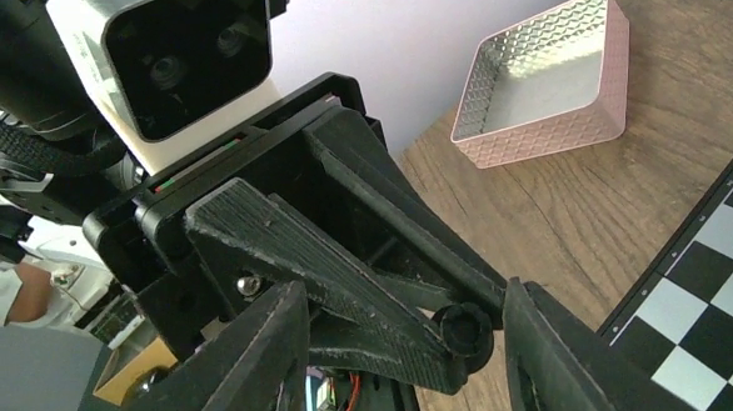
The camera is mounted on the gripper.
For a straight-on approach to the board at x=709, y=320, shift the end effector 18.5 cm right and 15.4 cm down.
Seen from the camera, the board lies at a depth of 29.2 cm.
